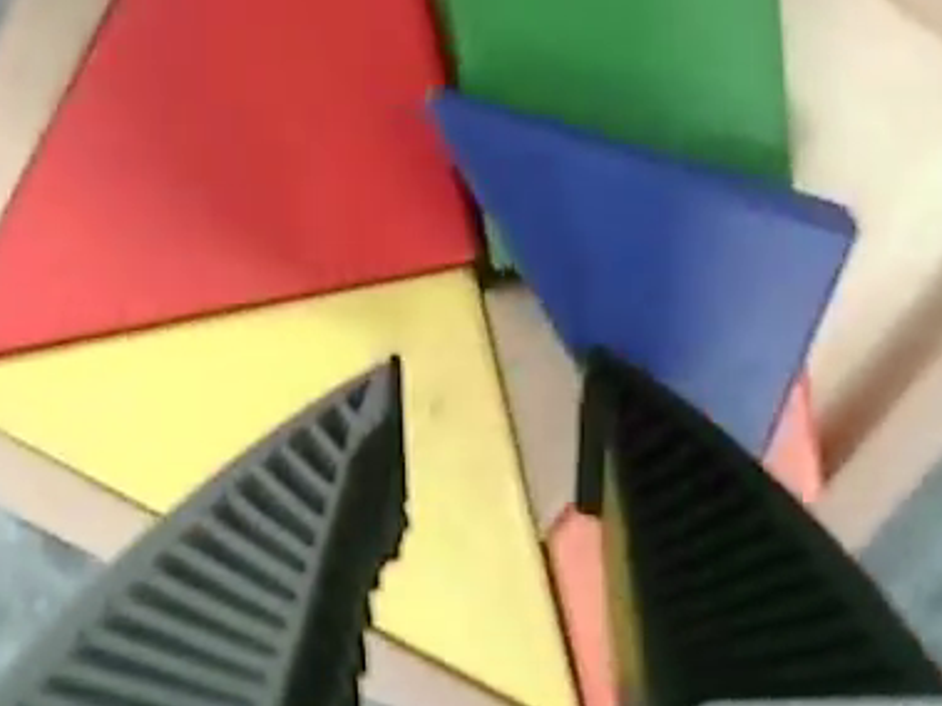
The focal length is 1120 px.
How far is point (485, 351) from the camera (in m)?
0.134
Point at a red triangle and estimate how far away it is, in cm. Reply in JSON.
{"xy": [239, 152], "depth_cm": 12.7}
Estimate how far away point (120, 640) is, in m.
0.086
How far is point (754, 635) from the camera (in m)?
0.088
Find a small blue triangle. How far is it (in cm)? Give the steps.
Pixel: (677, 264)
Edges: (480, 204), (810, 334)
Span in the image = √((810 - 480)² + (334 - 204)²) = 355 px
True span ≈ 4.0 cm
Depth = focal length · true span / span in the image = 1120 · 4.0 / 355 = 12.6 cm
